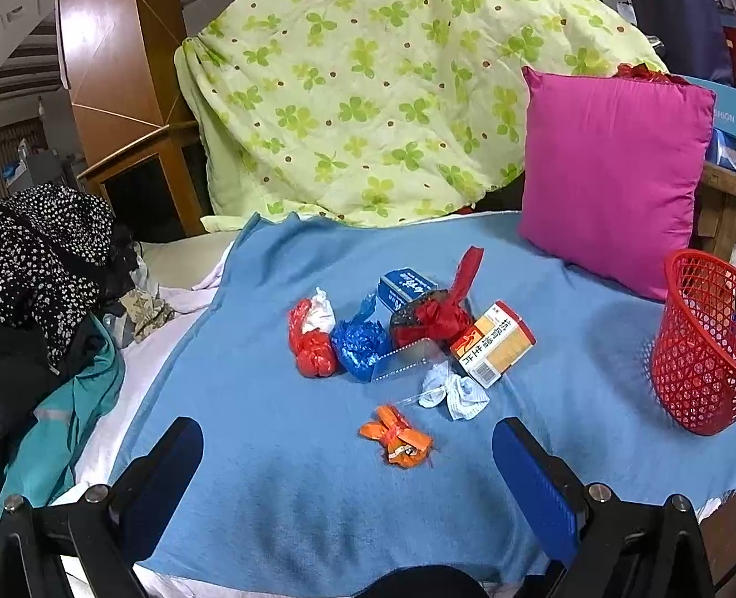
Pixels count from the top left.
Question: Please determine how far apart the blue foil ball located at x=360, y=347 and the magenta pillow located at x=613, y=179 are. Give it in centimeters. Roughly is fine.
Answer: 47 centimeters

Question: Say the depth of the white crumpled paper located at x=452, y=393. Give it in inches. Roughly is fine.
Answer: 13 inches

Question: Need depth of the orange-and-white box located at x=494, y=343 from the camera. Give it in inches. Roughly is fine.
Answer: 13 inches

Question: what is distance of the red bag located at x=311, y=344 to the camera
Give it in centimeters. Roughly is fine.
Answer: 46 centimeters

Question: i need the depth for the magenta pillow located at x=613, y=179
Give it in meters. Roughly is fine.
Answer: 0.41 meters

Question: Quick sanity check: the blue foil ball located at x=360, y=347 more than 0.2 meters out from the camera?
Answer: yes

